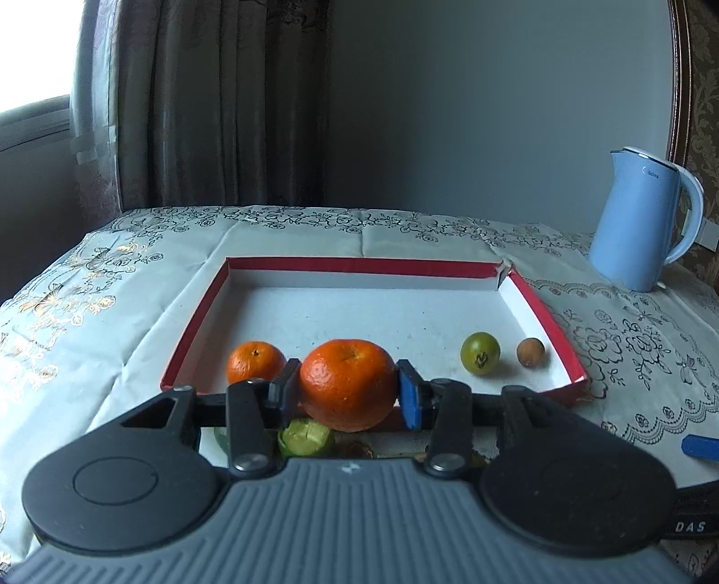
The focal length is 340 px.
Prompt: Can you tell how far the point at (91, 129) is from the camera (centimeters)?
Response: Roughly 50.3 cm from the viewpoint.

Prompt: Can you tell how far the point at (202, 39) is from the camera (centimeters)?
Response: Roughly 58.9 cm from the viewpoint.

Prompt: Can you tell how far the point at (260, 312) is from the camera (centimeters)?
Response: Roughly 31.4 cm from the viewpoint.

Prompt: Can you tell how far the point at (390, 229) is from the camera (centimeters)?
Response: Roughly 52.1 cm from the viewpoint.

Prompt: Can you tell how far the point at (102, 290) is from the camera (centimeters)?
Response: Roughly 32.7 cm from the viewpoint.

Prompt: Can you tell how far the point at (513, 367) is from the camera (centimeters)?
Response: Roughly 26.6 cm from the viewpoint.

